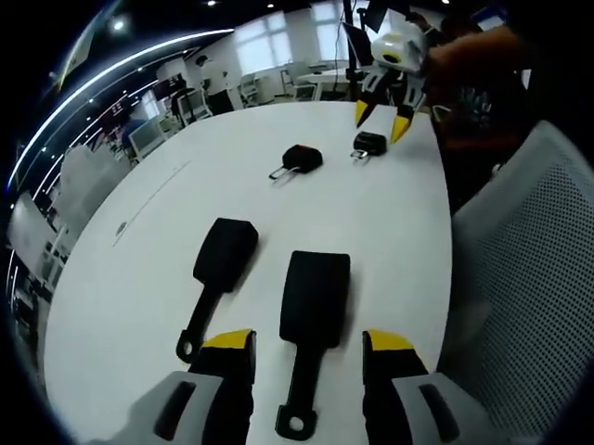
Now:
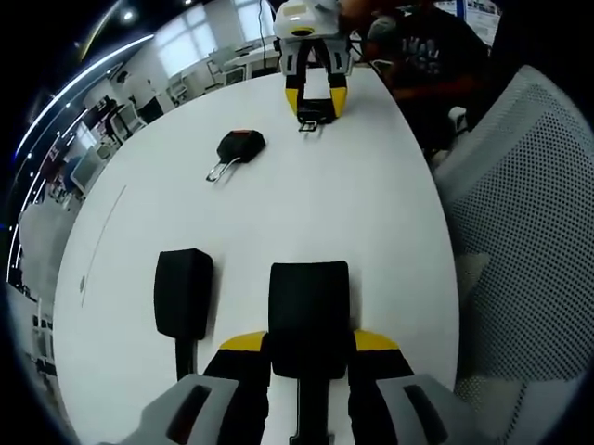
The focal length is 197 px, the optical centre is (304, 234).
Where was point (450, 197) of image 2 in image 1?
[463, 234]
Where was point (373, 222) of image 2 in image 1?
[391, 239]
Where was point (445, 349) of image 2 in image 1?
[426, 358]
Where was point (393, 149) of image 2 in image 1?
[425, 188]
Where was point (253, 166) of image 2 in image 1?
[309, 177]
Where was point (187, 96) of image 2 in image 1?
[256, 98]
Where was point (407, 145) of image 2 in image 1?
[438, 187]
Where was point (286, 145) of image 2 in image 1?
[339, 166]
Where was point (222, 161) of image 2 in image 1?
[284, 166]
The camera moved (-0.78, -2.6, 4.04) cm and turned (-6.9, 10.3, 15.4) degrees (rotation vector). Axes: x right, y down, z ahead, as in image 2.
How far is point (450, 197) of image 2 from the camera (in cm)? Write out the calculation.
Match in image 1: (463, 234)
Lens distortion: too large to triangulate
Depth by eye ≈ 15.9 cm
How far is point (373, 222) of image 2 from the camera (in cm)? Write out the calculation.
Match in image 1: (391, 239)
Lens distortion: too large to triangulate
Depth by eye ≈ 15.3 cm
